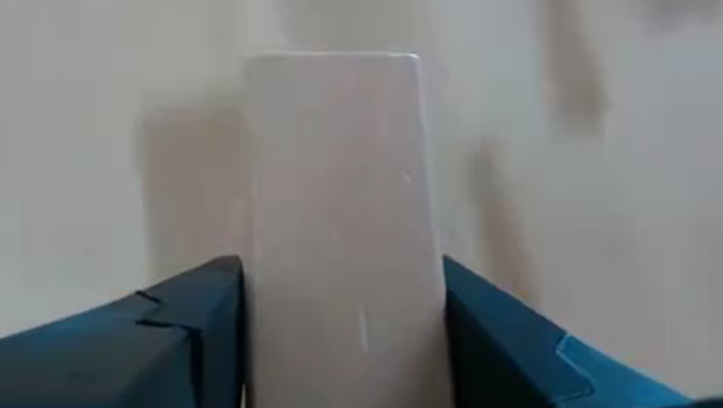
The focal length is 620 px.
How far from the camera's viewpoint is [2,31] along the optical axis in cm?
17.1

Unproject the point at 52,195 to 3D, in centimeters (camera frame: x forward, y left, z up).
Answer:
(16.6, 8.7, 0.2)

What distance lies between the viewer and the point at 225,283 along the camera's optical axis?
3.51 inches

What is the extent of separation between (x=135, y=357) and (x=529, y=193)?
146 mm

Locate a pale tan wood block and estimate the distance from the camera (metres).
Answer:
(337, 245), 0.093 metres

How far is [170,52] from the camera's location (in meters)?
0.18

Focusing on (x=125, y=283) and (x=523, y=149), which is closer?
(x=125, y=283)

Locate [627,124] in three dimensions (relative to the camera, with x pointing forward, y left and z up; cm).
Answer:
(19.0, -7.5, 2.3)

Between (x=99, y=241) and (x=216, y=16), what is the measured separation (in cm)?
7.4

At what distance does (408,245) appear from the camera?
0.308ft

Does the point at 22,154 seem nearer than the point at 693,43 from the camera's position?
Yes

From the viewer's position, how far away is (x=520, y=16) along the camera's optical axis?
191 millimetres

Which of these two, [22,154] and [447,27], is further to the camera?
[447,27]

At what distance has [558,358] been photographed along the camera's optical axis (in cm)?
7.3

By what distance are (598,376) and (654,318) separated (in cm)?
12.5

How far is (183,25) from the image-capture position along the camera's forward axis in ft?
0.58

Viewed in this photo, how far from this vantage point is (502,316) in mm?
85
